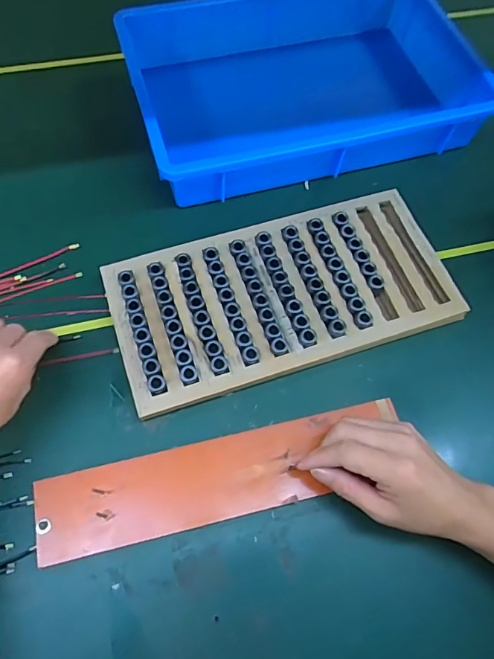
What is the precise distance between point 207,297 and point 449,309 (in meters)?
0.254

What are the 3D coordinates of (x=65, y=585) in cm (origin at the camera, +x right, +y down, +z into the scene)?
(-15.2, 21.5, 38.0)

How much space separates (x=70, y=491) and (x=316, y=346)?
26.6 centimetres

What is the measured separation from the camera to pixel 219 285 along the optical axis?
0.475 m

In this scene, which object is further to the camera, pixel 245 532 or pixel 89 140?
pixel 89 140

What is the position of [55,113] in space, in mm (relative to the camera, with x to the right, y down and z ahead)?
(-275, -310, 648)

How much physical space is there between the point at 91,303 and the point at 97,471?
0.606ft

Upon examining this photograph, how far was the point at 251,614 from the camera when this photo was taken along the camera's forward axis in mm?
382

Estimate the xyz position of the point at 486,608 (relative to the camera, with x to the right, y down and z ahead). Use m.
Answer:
(0.198, 0.231, 0.381)

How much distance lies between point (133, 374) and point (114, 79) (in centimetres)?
43.5

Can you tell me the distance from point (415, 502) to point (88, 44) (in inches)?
44.67

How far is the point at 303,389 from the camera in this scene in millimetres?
467

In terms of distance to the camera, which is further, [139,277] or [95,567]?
[139,277]

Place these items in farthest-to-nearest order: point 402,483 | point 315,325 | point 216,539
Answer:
1. point 315,325
2. point 216,539
3. point 402,483

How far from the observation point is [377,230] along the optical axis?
1.700 feet

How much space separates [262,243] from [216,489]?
0.258 m

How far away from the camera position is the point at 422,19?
60.2cm

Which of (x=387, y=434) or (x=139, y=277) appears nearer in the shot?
(x=387, y=434)

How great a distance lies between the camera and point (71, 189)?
2.218 ft

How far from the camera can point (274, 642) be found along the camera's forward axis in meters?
0.373

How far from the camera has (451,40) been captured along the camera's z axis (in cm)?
56.9

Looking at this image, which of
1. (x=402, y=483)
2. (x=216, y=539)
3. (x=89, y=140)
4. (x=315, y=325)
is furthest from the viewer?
(x=89, y=140)

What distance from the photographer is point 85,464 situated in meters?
0.427
